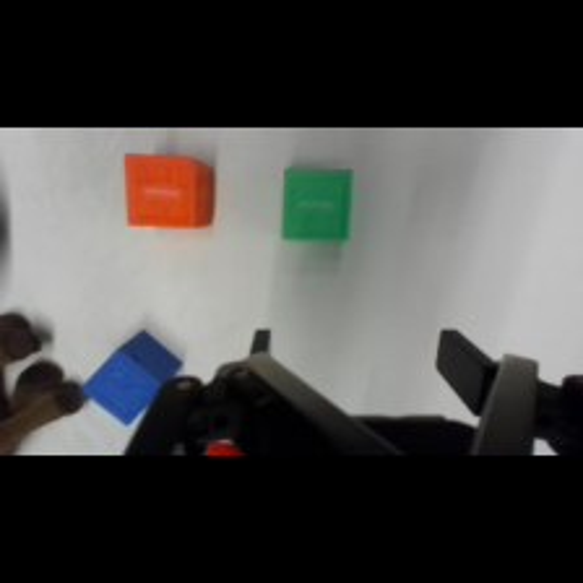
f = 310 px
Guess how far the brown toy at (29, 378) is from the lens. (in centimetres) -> Its depth is about 31.0 centimetres.
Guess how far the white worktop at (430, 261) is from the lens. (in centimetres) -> Its depth is about 31.1 centimetres.
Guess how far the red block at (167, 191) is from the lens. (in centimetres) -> Its depth is about 24.6 centimetres.
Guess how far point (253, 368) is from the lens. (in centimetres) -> Its depth is about 10.2 centimetres.
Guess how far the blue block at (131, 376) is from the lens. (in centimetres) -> Its depth is about 28.3 centimetres.
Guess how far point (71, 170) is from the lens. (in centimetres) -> Its depth is about 28.9 centimetres.
